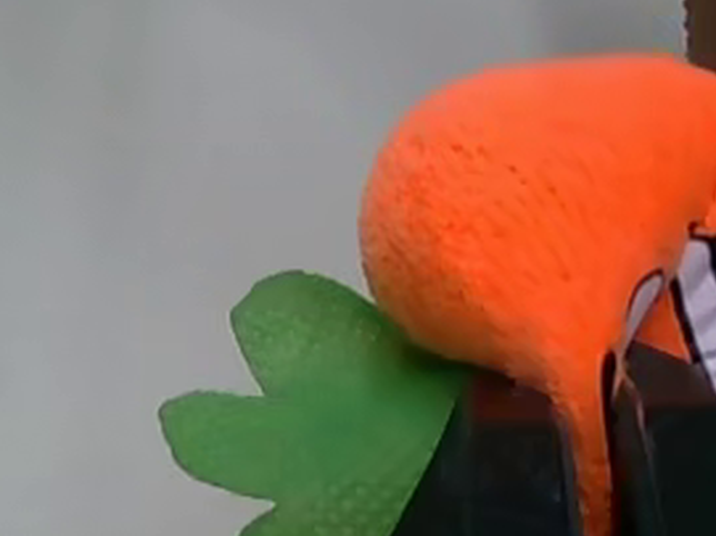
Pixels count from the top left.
The distance from the camera to the orange carrot toy located at x=696, y=257 is 106 mm.
The z-distance from the camera to point x=500, y=170 is 95 mm.
The camera is separated from point x=439, y=207 by 94 mm.
Given point x=651, y=368 and point x=273, y=439, the farther one from the lens is point x=273, y=439.
The orange carrot toy located at x=696, y=257 and point x=273, y=439 sit about 48 mm from each other.
Depth-wise, of point x=688, y=410 and point x=270, y=444, the nearer is point x=688, y=410.
Measured from the camera, point x=461, y=278 is 91 mm away.
The Euclidean distance from point x=500, y=170 to point x=461, y=278 measures 11 mm.
